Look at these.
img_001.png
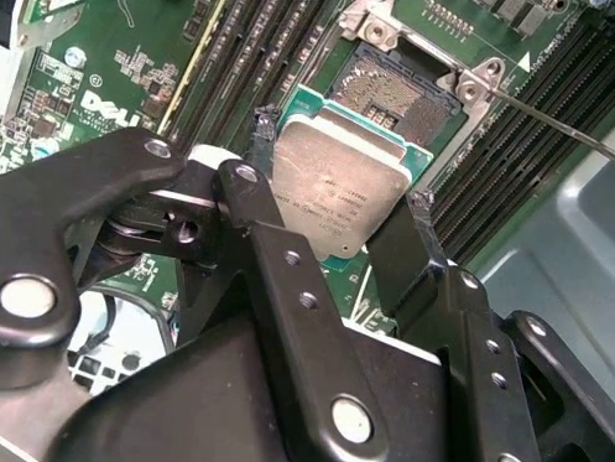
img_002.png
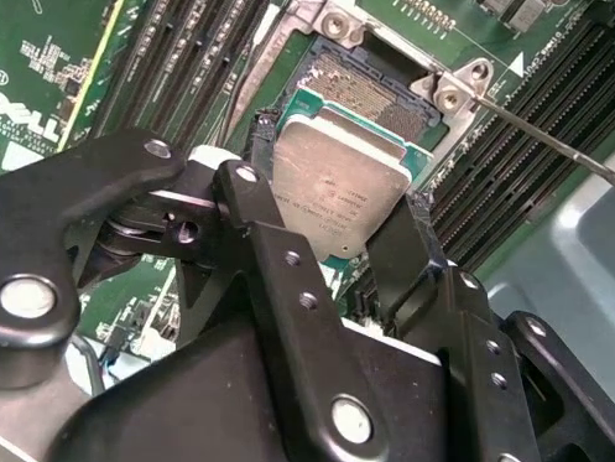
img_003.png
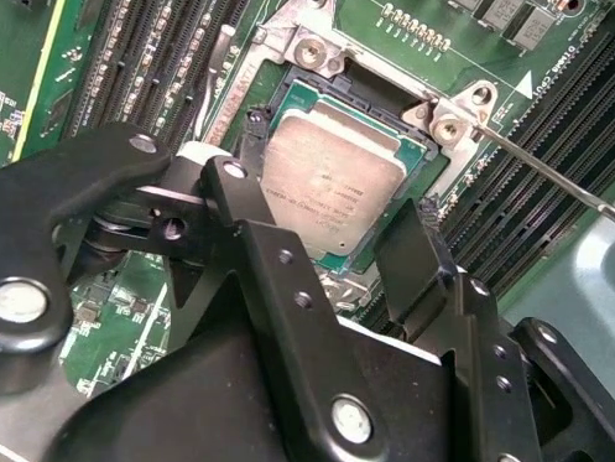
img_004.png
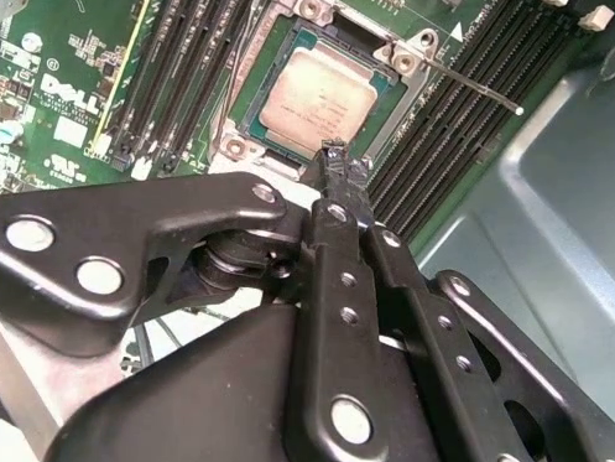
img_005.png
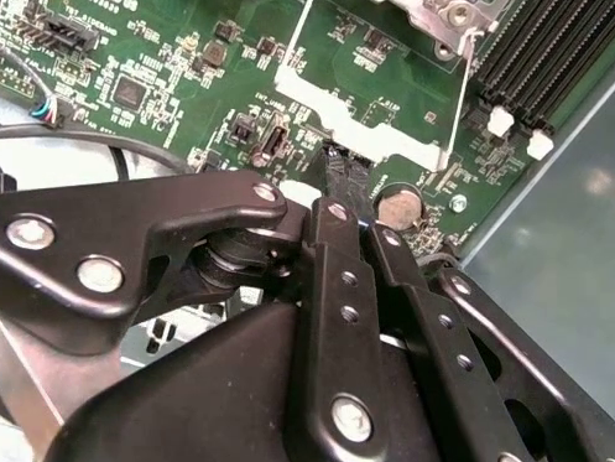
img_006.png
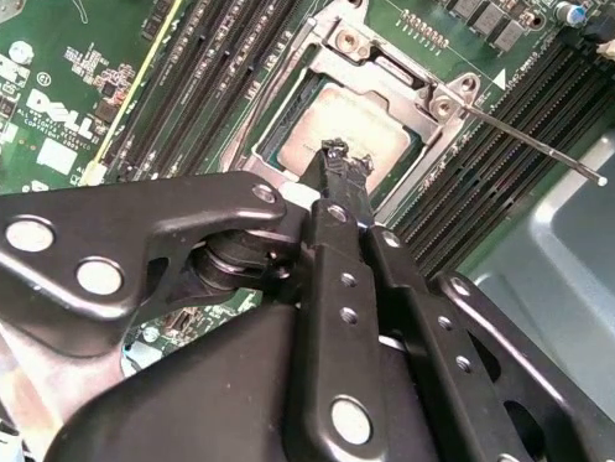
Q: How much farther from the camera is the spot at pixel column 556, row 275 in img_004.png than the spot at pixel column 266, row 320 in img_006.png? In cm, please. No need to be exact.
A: 9 centimeters
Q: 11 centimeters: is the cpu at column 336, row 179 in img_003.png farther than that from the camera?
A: yes
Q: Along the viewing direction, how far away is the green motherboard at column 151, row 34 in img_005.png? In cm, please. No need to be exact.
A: approx. 18 centimeters
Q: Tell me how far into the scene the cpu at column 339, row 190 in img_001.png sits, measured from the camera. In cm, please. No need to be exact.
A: approx. 14 centimeters
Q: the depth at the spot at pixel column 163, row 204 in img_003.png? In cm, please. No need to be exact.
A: approx. 10 centimeters
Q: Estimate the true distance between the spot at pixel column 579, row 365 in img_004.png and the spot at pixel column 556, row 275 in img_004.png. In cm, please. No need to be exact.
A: approx. 3 centimeters
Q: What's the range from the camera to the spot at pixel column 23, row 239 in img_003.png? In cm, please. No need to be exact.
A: approx. 7 centimeters
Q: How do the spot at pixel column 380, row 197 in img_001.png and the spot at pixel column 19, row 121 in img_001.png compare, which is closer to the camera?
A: the spot at pixel column 380, row 197 in img_001.png
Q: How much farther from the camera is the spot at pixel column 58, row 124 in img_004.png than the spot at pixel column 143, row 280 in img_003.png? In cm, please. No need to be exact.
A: 4 centimeters
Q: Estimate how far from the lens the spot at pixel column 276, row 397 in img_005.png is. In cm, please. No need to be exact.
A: approx. 7 centimeters
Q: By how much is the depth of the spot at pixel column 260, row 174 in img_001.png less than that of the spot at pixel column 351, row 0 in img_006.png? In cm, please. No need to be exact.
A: 5 centimeters
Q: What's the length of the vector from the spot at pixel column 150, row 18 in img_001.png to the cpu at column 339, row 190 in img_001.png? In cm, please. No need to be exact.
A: approx. 11 centimeters
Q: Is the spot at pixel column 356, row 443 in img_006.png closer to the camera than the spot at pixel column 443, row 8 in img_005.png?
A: yes
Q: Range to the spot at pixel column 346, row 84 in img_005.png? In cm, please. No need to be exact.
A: approx. 19 centimeters
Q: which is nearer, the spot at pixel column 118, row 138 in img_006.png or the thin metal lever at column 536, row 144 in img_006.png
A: the thin metal lever at column 536, row 144 in img_006.png
